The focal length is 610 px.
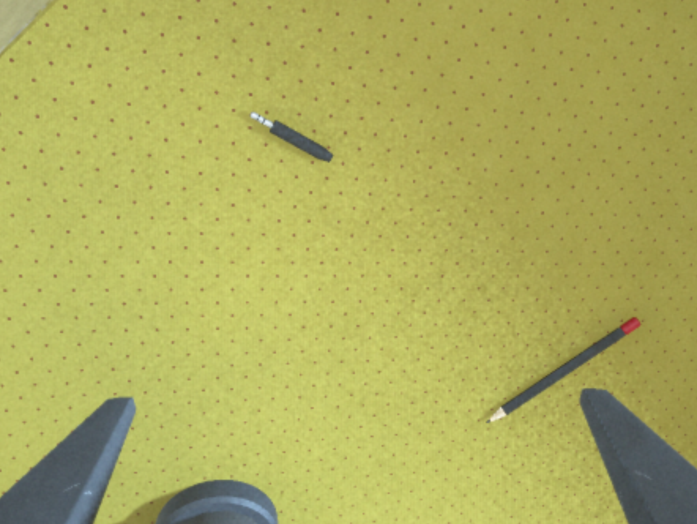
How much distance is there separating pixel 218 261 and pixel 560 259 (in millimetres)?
235

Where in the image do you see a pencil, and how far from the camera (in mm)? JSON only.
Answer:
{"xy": [566, 368], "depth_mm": 458}

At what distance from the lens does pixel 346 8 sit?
343 millimetres

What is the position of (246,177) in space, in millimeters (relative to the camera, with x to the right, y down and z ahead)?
(-60, -50, 369)

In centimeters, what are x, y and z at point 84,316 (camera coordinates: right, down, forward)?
(-16.2, 3.4, 38.4)

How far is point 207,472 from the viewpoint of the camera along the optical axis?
44.4 cm

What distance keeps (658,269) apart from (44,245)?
0.415 m

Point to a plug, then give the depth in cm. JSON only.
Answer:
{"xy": [295, 138], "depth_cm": 35.7}

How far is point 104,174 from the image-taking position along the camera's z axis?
0.354m

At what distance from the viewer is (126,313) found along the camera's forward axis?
1.273 feet

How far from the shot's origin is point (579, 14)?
366mm

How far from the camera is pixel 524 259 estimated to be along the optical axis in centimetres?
42.4

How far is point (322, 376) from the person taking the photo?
43.1 centimetres

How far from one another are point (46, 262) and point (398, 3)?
253mm

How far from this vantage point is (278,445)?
1.464 feet

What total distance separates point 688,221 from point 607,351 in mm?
113
